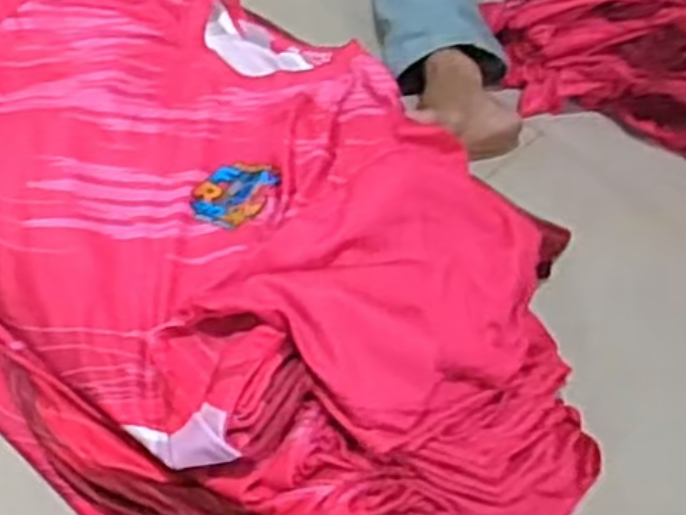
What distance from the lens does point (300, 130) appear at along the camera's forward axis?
0.857m

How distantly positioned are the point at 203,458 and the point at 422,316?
7.92 inches

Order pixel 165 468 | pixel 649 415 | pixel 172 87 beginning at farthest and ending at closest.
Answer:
pixel 649 415
pixel 172 87
pixel 165 468

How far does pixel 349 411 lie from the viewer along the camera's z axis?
71.5 cm

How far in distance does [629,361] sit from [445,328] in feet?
1.972

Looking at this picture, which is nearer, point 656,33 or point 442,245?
point 442,245

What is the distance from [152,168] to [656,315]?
0.678 meters

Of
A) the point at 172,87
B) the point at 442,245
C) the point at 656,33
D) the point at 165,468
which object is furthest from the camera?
the point at 656,33

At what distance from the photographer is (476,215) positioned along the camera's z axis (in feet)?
2.741

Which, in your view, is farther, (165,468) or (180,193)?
(180,193)

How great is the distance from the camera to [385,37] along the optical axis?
110.7 cm

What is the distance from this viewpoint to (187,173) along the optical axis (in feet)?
2.780

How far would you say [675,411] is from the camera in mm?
1277

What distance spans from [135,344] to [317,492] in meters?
0.186

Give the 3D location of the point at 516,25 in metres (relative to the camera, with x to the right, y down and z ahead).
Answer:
(0.185, -0.261, 1.141)

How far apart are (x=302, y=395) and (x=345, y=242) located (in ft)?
0.415

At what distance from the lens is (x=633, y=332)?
125.7 cm

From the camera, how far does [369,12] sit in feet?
3.956

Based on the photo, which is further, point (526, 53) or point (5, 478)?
point (526, 53)

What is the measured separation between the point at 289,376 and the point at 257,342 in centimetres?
3.6

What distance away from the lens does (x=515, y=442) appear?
2.566 feet

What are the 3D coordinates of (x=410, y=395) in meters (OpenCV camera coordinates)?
(0.046, 0.102, 0.721)

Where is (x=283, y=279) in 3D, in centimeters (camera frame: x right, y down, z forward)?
(-4.7, 1.7, 71.7)
